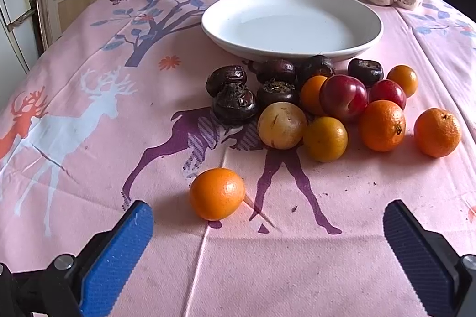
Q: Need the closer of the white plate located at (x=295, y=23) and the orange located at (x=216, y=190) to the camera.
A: The orange.
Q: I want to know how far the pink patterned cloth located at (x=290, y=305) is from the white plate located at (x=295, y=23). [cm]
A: 37.7 centimeters.
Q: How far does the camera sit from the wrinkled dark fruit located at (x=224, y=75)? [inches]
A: 10.6 inches.
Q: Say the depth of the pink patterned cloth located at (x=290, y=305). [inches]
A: 5.7 inches.
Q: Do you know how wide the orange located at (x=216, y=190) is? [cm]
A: 3.9 centimeters.
